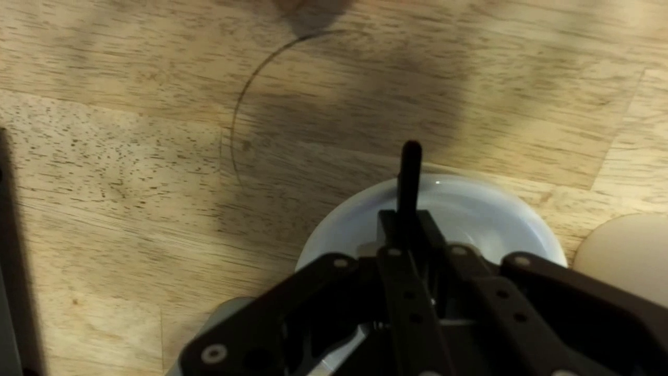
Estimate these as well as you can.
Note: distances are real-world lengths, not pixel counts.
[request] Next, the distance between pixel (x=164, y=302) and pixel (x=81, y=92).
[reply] 13.9 cm
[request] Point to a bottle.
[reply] No bottle in view, so I can't say.
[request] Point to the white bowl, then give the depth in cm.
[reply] (x=485, y=209), 18.8 cm
